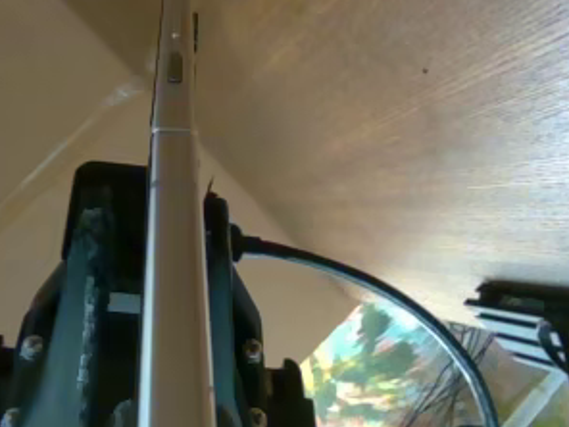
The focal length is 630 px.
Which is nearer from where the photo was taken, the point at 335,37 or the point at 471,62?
the point at 471,62

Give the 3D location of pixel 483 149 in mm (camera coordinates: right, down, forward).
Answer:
(102, -34, 345)

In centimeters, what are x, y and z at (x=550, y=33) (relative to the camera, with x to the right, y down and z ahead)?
(9.9, -6.8, 25.3)

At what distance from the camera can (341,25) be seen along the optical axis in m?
0.35

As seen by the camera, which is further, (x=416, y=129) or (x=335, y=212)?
(x=335, y=212)

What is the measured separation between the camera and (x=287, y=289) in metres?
0.81

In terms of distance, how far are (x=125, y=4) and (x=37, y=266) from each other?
0.35 metres

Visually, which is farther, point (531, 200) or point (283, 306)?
point (283, 306)

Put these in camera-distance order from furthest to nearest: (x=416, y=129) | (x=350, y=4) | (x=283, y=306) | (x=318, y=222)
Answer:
1. (x=283, y=306)
2. (x=318, y=222)
3. (x=416, y=129)
4. (x=350, y=4)

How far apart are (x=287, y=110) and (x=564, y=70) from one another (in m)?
0.26

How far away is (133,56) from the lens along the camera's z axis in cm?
71.5

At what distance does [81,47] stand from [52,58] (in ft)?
0.13

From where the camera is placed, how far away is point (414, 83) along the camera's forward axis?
34.4 cm

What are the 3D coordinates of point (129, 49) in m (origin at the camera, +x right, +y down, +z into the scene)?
(-0.177, -0.188, 0.692)

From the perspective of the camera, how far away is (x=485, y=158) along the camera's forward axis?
350 mm

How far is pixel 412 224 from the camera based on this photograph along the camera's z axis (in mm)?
490

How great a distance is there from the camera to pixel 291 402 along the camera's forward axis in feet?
0.63

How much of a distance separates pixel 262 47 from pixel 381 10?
0.466 feet

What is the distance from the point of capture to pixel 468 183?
0.38m

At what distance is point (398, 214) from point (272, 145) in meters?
0.15

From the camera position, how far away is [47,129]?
2.461 feet

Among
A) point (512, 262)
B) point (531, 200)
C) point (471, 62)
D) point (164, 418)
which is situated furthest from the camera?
point (512, 262)

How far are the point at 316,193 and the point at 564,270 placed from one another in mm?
260
